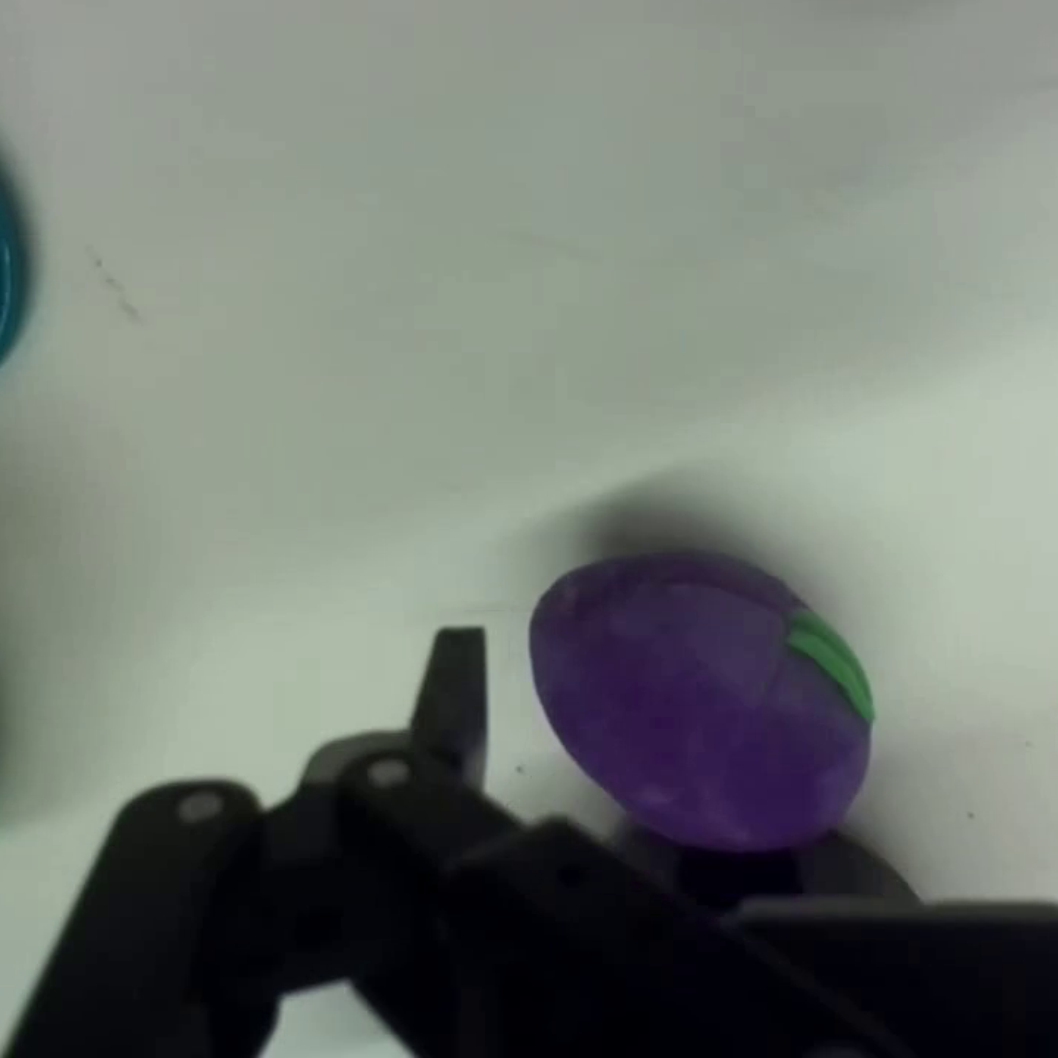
Prompt: If a grasp were aimed at the exact centre of this view, on which side of the gripper would the purple plush toy be, right or left?
Response: right

Prompt: If the gripper is at the image centre, which way, left or right, must it move in the image to reach the purple plush toy?
Response: right

